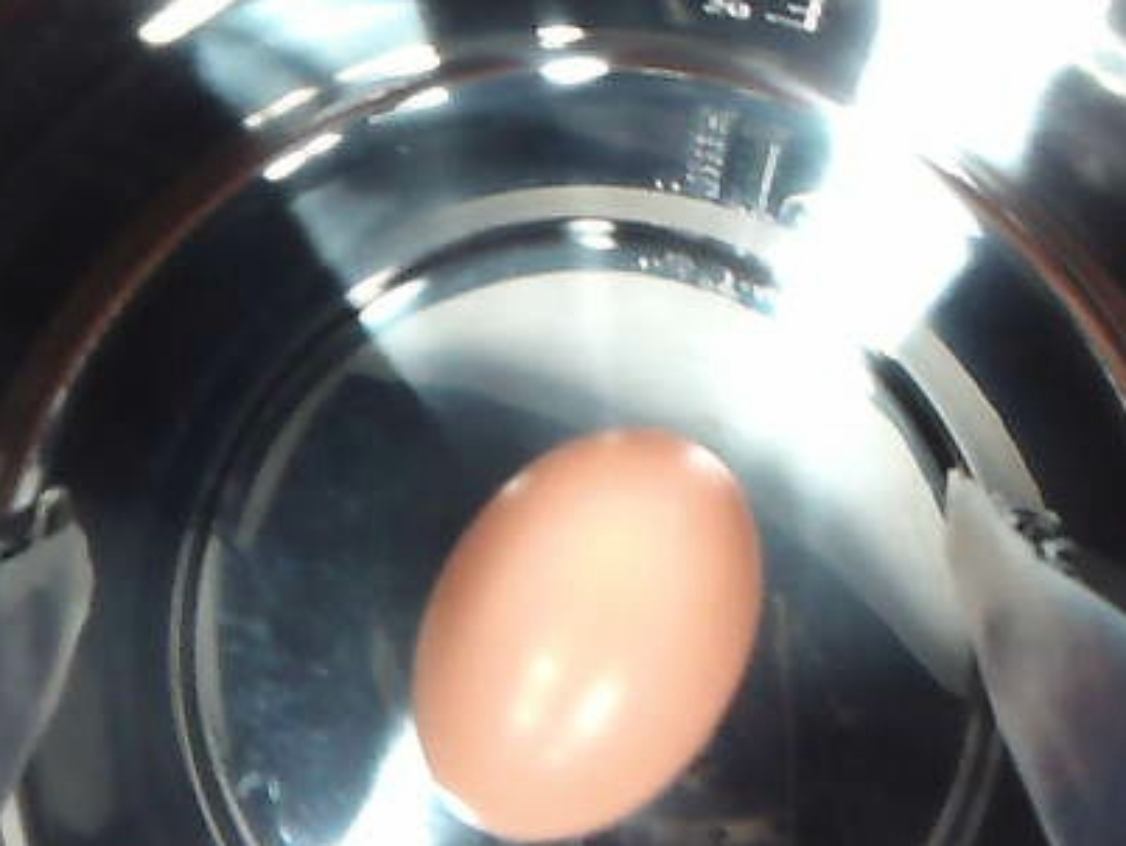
1. how wide would u say the brown egg near column 589, row 631 is
No need to be exact.
4 centimeters
2. Compute the depth of the brown egg near column 589, row 631 in camera coordinates. No need to be exact.
16 centimeters
